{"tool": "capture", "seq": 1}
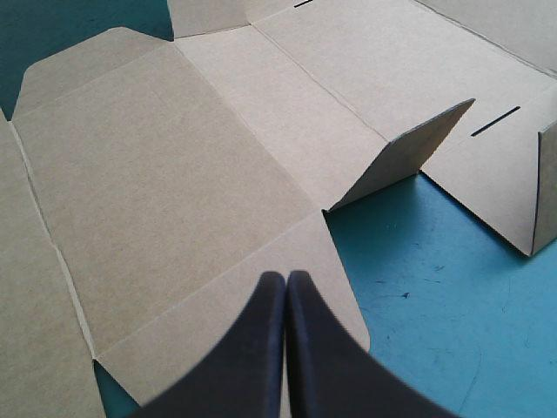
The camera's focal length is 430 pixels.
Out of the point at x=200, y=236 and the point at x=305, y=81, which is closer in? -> point at x=200, y=236
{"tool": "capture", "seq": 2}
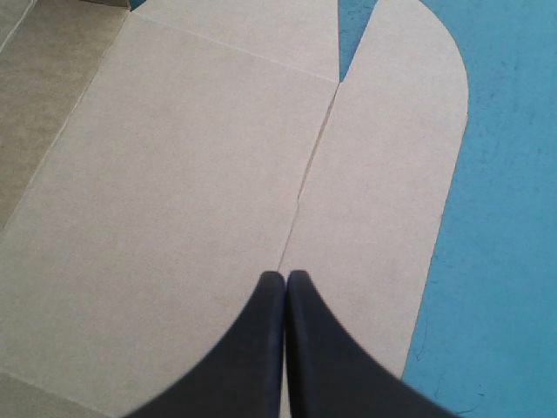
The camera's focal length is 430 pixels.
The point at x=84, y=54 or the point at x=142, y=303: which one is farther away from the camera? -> point at x=84, y=54
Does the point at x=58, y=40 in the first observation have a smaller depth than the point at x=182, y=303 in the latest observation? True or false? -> false
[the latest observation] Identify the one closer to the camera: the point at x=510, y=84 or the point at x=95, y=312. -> point at x=95, y=312
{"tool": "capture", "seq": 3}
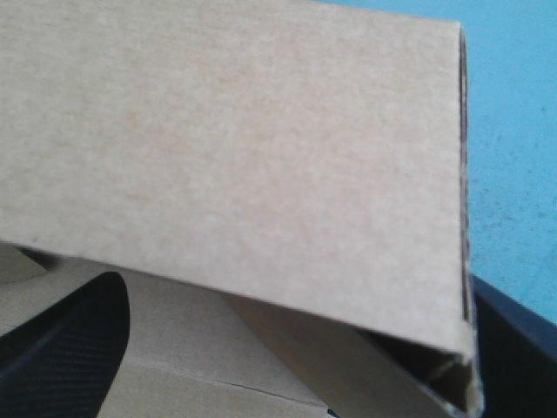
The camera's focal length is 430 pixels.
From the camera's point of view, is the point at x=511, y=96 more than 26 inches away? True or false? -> false
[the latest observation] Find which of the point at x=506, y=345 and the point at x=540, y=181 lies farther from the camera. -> point at x=540, y=181
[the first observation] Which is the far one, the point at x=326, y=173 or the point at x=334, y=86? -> point at x=334, y=86
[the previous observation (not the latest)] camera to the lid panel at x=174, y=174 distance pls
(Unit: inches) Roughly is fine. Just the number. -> 13
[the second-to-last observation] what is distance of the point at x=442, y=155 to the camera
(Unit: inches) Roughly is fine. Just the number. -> 13
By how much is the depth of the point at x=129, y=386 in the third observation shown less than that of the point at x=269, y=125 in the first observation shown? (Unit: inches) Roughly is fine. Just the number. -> 4
